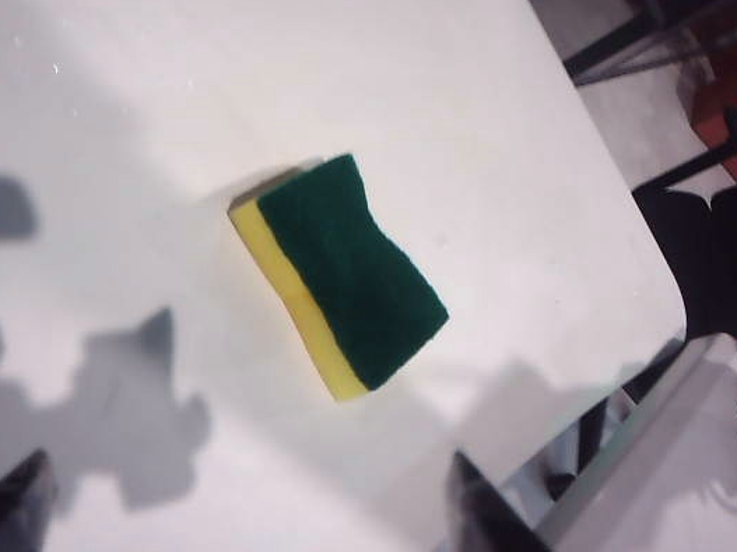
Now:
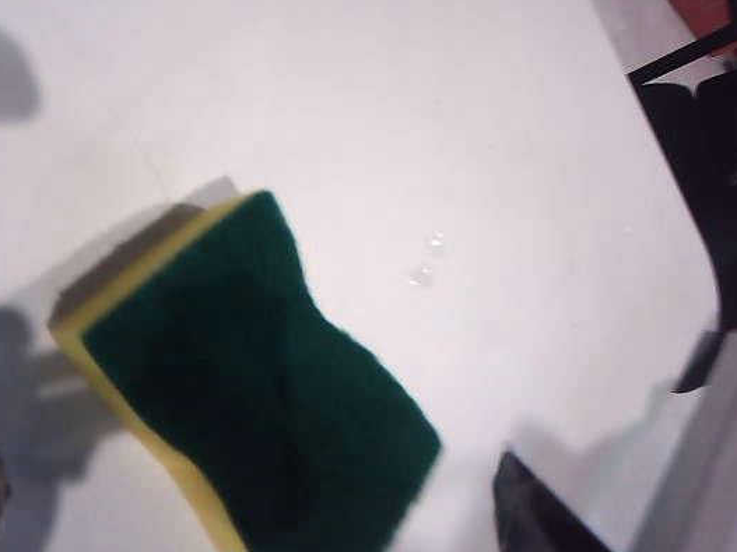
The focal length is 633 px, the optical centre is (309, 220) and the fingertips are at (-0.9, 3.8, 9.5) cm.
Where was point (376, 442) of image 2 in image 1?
[407, 301]
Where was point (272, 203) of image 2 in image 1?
[352, 161]
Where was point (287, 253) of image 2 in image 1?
[359, 188]
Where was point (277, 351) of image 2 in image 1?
[351, 237]
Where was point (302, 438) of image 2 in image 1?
[363, 285]
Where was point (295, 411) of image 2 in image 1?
[359, 271]
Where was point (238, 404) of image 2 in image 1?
[329, 258]
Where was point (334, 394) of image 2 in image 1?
[382, 269]
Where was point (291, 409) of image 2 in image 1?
[357, 269]
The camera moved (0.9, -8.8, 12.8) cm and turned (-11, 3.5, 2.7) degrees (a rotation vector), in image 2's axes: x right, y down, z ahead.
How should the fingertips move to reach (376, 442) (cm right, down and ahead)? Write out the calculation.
Match in image 1: (407, 301)
Lens distortion: small
Corrected for the turn = (407, 301) rotated by (11, -3.5, -2.7) degrees = (368, 175)
Shift in y = 175 - 442 = -267 px
Pixels from centre = 175 - 220 = -45 px
Depth = (focal length * move down - pixels from centre * move ahead) / shift = (633 * (-8.8) - (-45) * 12.8) / (-267) = (-5570.4 - (-576)) / (-267) = -4994.4 / (-267) = 18.7 cm
Right of the camera = (x - centre x) * depth / focal length = (376 - 309) * 18.7 / 633 = 2.0 cm
Down from the camera = (y - centre y) * depth / focal length = (442 - 220) * 18.7 / 633 = 6.6 cm
Offset = (right, down, depth) - fingertips = (2.0, 6.6, 18.7) - (-0.9, 3.8, 9.5) = (2.9, 2.8, 9.2) cm
Would closing now pinch that exact spot? no
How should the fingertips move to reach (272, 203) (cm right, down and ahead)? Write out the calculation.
Match in image 1: (352, 161)
Lens distortion: small
Corrected for the turn = (352, 161) rotated by (11, -3.5, -2.7) degrees = (308, 34)
Shift in y = 34 - 203 = -169 px
Pixels from centre = 34 - 220 = -186 px
Depth = (focal length * move down - pixels from centre * move ahead) / shift = (633 * (-8.8) - (-186) * 12.8) / (-169) = (-5570.4 - (-2380.8)) / (-169) = -3189.6 / (-169) = 18.9 cm
Right of the camera = (x - centre x) * depth / focal length = (272 - 309) * 18.9 / 633 = -1.1 cm
Down from the camera = (y - centre y) * depth / focal length = (203 - 220) * 18.9 / 633 = -0.5 cm
Offset = (right, down, depth) - fingertips = (-1.1, -0.5, 18.9) - (-0.9, 3.8, 9.5) = (-0.2, -4.3, 9.4) cm
Would closing now pinch that exact spot? no
